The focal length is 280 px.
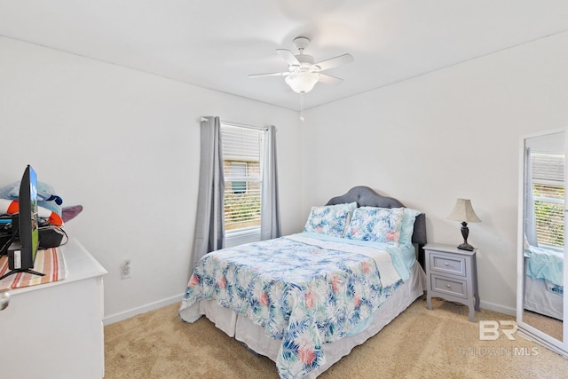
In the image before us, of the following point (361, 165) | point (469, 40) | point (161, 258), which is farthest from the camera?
point (361, 165)

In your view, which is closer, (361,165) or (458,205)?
(458,205)

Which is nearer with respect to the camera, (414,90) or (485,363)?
(485,363)

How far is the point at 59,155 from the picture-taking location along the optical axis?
2400mm

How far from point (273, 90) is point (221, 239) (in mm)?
1968

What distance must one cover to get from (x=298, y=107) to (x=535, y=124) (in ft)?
9.27

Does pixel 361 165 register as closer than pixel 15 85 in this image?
No

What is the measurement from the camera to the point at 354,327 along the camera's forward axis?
2.08m

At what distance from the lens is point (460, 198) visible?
2852 millimetres

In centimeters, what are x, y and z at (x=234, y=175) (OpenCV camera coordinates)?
(-66, -19, 375)

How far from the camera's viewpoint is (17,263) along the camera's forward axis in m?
1.17

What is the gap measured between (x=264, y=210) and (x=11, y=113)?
8.77 feet

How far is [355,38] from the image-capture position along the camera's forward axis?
229 centimetres

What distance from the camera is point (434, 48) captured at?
8.20 ft

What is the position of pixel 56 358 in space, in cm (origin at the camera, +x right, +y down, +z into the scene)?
(-91, 67, 111)

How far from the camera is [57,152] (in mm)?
2389

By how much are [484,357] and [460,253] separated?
87 cm

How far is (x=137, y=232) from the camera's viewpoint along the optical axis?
2.82m

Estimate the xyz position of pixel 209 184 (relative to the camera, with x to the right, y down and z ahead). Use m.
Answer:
(-0.88, -0.06, 3.27)

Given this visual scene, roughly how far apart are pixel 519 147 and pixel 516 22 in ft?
3.24

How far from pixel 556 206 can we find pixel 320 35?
7.37 feet

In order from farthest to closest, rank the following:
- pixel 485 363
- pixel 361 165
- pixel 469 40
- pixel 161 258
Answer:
pixel 361 165 → pixel 161 258 → pixel 469 40 → pixel 485 363

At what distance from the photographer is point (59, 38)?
2.23m
